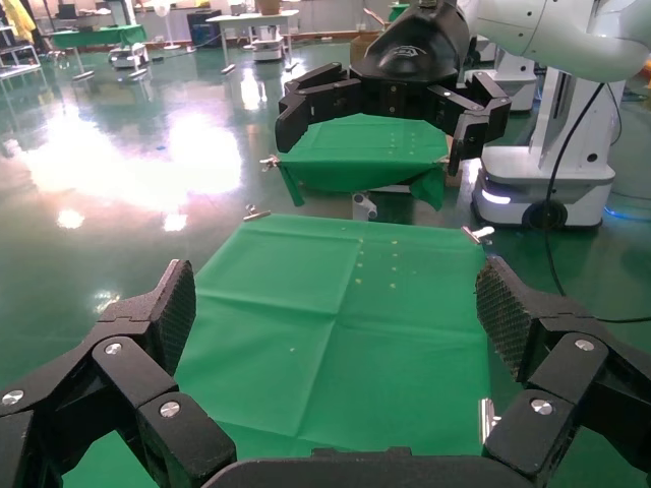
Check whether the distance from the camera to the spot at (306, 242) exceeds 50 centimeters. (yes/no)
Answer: yes
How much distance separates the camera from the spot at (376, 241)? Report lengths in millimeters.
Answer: 1081 millimeters
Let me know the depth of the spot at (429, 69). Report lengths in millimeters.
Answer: 330 millimeters
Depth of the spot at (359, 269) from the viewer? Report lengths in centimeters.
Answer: 96.8 centimeters
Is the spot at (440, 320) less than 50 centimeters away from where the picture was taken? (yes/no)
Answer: no
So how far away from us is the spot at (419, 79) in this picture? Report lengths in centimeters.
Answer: 33.0 centimeters
